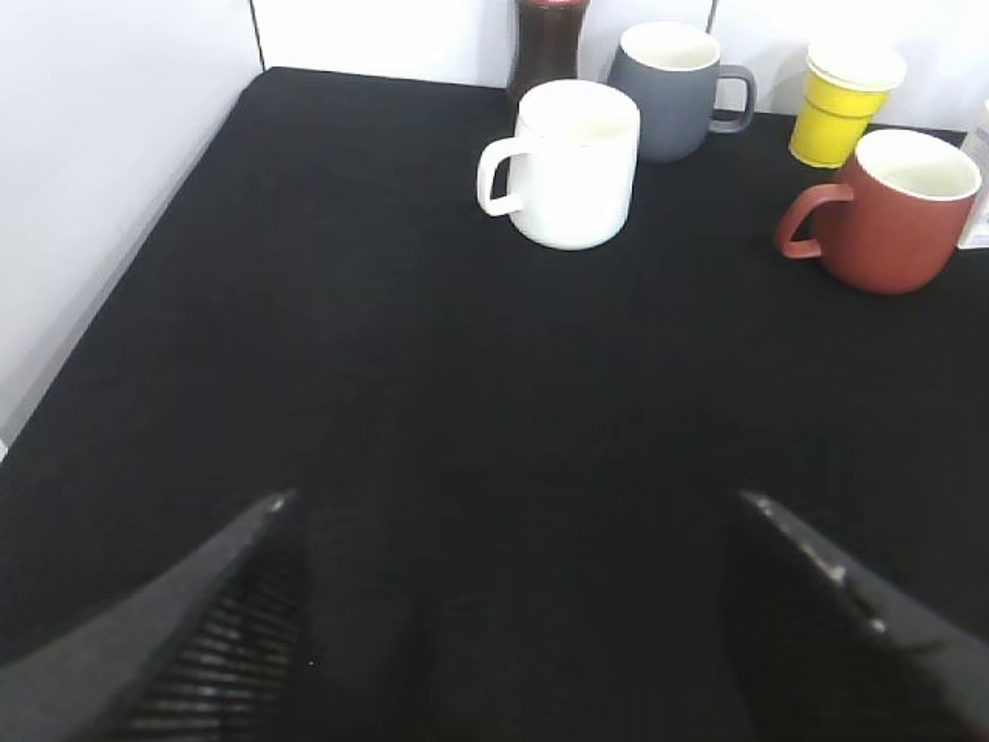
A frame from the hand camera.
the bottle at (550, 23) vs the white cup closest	The white cup
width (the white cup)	97 mm
